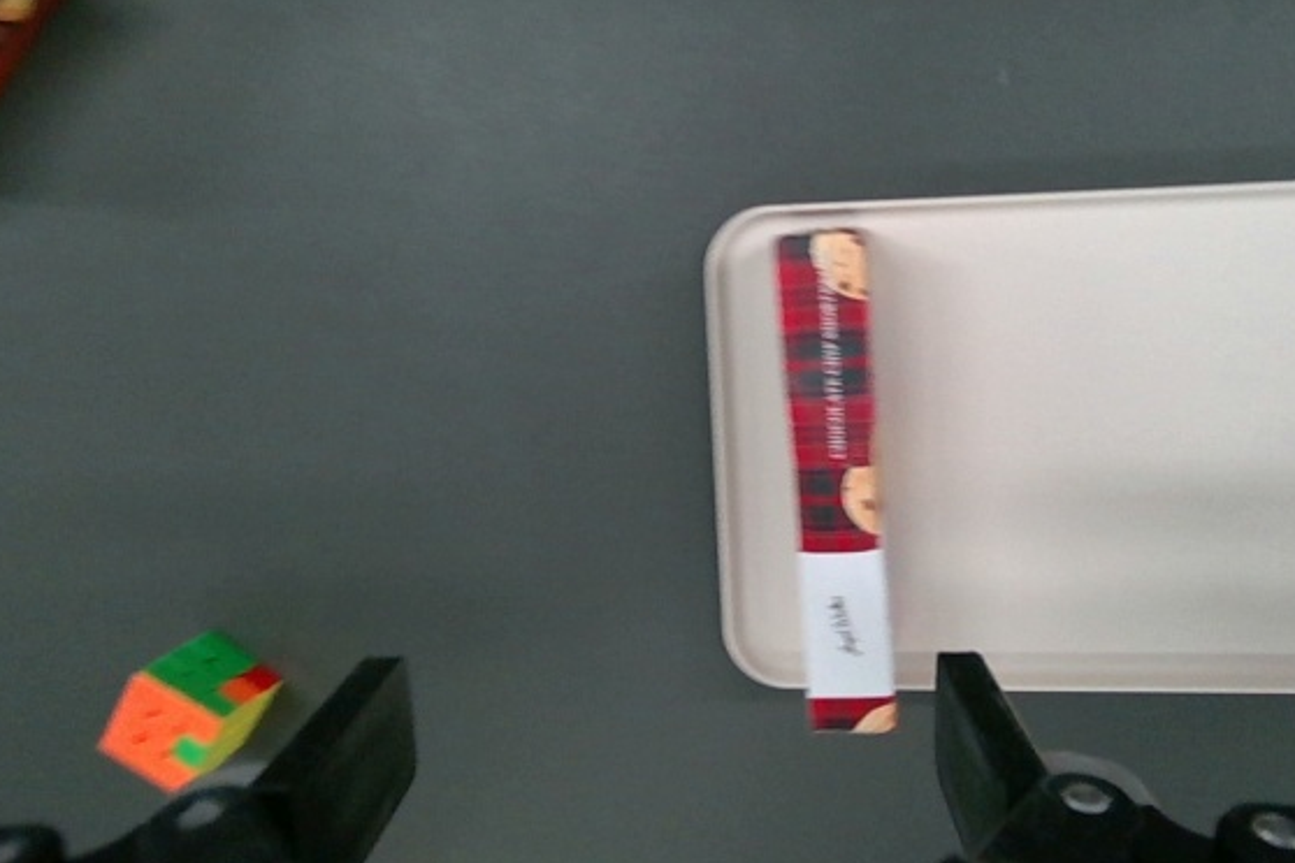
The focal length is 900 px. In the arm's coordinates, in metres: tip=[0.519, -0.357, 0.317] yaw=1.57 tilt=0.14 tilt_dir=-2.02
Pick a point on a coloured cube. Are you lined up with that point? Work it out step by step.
Coloured cube: at (193, 706)
Where the gripper would land: (780, 406)
Error right in the image: about -0.318 m
Error up in the image: about -0.162 m
Image right, in the arm's axes = (cos(yaw), sin(yaw)) = (cos(1.57), sin(1.57)) = (0.001, 1.000)
Image up, in the arm's axes = (-sin(yaw), cos(yaw)) = (-1.000, 0.001)
Move = error right * image right + error up * image up = -0.318 * (0.001, 1.000) + (-0.162) * (-1.000, 0.001) = (0.162, -0.318) m
New position = tip + move = (0.519, -0.357) + (0.162, -0.318) = (0.681, -0.675) m
Distance to move = sqrt(0.162^2 + (-0.318)^2) = 0.357 m
Lined up (within 0.02 m)? 0.357 >= 0.02, so no
